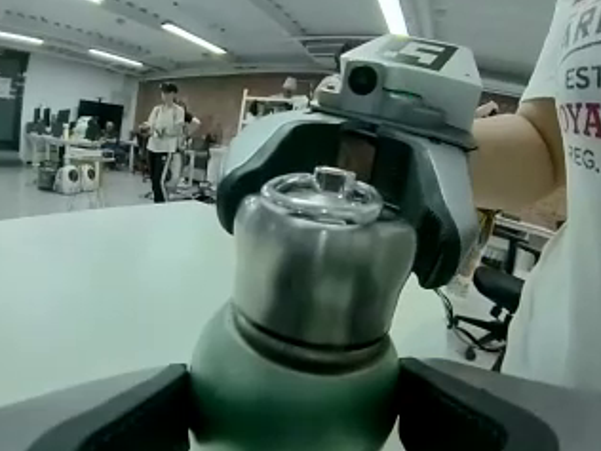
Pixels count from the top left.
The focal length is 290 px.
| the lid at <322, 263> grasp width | 2.0in |
